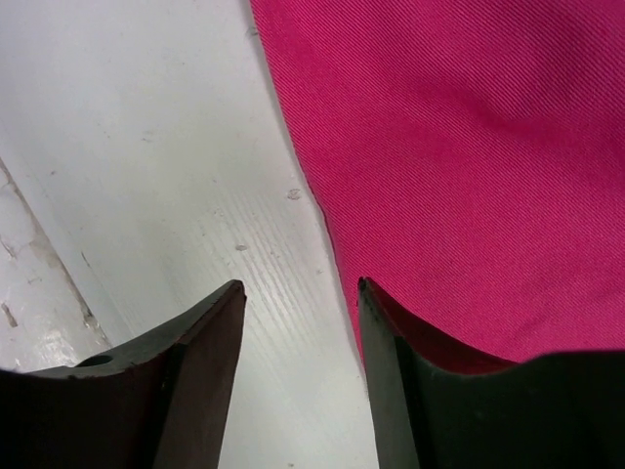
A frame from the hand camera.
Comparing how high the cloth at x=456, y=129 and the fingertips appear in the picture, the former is higher.
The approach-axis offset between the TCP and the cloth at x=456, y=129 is 83 millimetres.
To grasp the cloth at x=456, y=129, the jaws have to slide right.
